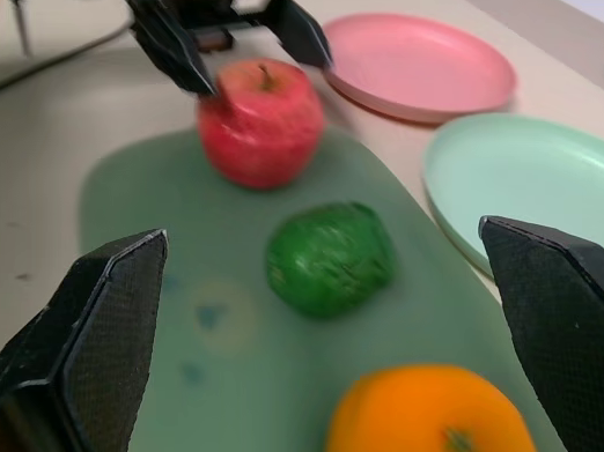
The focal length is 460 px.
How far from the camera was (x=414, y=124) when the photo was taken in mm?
383

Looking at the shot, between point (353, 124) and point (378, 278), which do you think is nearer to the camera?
point (378, 278)

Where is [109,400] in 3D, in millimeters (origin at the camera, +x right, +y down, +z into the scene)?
(-29, 26, 67)

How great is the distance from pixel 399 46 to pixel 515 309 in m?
0.449

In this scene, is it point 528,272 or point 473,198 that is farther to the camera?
point 473,198

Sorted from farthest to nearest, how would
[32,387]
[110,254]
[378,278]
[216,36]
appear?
[216,36] → [378,278] → [110,254] → [32,387]

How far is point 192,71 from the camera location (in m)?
0.235

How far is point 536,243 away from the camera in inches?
3.24

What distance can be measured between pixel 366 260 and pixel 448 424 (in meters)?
0.081

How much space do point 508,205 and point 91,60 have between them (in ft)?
1.163

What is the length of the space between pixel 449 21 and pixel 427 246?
1.329ft

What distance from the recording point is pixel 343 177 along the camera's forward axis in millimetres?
320

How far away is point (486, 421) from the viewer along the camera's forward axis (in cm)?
15.7

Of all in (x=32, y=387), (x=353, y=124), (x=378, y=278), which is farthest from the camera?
(x=353, y=124)

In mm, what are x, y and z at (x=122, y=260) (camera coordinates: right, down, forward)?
(-30, 6, 75)

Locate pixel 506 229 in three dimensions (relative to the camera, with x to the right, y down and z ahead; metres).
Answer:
(0.041, 0.001, 0.093)

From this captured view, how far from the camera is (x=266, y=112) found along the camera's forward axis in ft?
0.813

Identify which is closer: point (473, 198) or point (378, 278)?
point (378, 278)

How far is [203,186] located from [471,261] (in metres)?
0.173

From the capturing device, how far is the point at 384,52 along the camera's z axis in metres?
0.469

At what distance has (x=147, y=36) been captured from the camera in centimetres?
24.1

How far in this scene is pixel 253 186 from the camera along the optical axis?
0.277 meters

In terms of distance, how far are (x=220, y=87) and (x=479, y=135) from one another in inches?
8.64
